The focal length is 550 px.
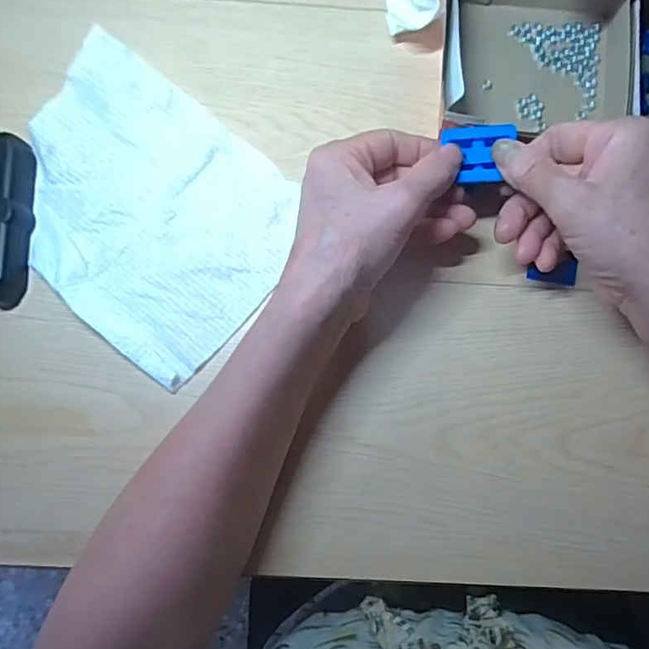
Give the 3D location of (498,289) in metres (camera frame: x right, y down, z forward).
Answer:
(0.118, -0.023, 0.364)

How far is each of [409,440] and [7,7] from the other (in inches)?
16.23

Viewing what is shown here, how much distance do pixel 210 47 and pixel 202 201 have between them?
11.0 cm

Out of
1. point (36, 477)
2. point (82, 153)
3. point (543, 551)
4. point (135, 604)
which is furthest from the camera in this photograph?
point (82, 153)

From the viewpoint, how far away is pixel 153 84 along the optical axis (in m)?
0.404

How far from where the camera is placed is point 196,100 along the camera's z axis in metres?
0.405

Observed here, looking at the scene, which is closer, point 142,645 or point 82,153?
point 142,645

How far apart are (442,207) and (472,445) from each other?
151 mm

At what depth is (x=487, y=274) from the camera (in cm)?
36.6

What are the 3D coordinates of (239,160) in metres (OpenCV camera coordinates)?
(-0.054, -0.108, 0.398)

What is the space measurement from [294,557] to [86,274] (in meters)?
0.226

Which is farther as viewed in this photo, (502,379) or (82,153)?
(82,153)

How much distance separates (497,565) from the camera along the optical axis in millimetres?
326

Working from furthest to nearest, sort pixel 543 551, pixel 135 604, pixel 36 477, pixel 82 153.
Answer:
pixel 82 153
pixel 36 477
pixel 543 551
pixel 135 604

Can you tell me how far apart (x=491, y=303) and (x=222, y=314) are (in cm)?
17.7

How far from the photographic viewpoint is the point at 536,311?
1.175ft

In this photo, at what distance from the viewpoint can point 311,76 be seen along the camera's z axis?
409 millimetres

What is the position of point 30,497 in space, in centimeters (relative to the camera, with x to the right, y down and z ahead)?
(-18.2, 11.1, 36.0)

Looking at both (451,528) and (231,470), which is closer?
(231,470)

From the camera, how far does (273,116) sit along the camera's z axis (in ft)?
1.324

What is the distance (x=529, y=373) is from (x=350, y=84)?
234 millimetres

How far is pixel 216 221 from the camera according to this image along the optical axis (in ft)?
1.277

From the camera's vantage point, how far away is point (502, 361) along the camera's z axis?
0.354 m
